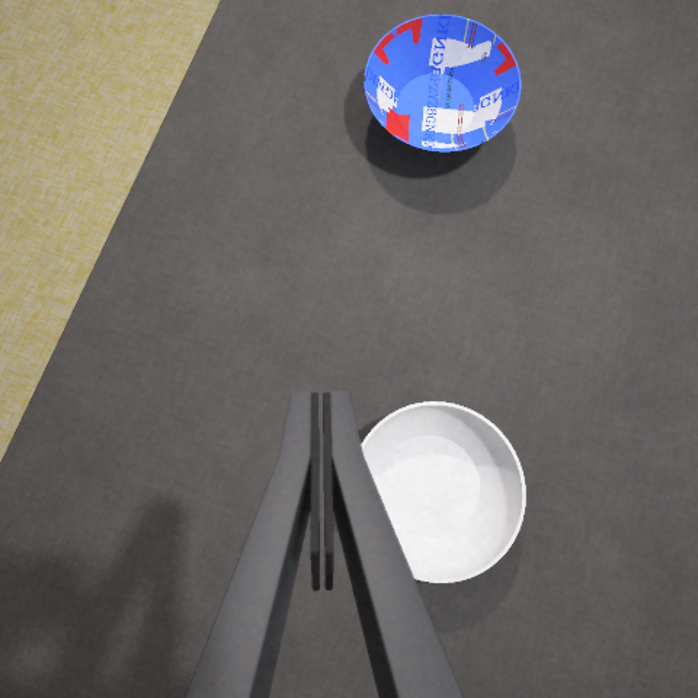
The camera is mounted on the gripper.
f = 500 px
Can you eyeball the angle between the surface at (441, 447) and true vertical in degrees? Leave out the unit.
90
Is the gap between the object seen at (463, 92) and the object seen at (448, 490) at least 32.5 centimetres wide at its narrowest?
No.
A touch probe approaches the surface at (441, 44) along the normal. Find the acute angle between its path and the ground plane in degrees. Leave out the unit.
43
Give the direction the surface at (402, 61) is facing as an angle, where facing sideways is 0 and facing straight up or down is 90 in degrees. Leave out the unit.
43
